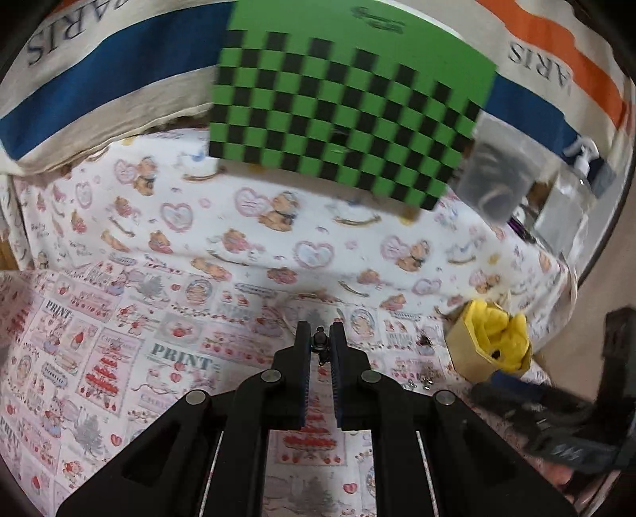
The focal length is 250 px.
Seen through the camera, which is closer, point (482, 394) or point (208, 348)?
point (482, 394)

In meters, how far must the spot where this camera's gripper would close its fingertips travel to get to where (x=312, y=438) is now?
0.098

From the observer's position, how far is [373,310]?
0.272m

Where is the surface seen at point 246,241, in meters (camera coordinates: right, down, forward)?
(-0.063, -0.022, 0.213)

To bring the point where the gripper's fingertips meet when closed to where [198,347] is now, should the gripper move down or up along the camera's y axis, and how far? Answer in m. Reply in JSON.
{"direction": "down", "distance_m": 0.034}

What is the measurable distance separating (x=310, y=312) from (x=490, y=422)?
0.812ft

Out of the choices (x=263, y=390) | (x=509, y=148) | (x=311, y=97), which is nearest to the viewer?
(x=263, y=390)

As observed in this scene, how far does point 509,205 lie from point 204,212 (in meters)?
0.318

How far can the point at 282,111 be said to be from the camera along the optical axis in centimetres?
12.8

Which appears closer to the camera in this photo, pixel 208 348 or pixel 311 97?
pixel 311 97

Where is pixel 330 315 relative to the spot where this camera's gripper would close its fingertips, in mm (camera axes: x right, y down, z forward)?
(16, 18, 124)

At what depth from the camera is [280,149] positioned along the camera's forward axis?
0.478 feet

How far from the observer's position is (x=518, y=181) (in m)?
0.186

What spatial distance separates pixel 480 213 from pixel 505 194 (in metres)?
0.040

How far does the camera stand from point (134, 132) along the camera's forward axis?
0.509 feet

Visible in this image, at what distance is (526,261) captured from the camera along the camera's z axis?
22.4cm

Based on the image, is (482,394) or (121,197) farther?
(121,197)

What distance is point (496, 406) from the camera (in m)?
0.112

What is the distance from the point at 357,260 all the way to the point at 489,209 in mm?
164

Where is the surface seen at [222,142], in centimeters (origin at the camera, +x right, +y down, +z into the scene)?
(-6.3, -8.2, 14.1)

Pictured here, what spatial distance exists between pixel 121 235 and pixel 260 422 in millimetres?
266

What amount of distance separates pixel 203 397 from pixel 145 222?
0.209 m

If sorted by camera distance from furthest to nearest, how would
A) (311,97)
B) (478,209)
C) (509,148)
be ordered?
(478,209) → (509,148) → (311,97)

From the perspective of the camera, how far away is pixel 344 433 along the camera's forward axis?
160 mm

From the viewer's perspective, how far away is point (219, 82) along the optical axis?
0.112 meters

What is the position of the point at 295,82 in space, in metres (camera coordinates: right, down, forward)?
(-0.013, -0.108, 0.115)

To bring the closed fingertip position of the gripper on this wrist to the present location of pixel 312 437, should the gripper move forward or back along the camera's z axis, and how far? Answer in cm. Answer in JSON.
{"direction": "forward", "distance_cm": 2.1}
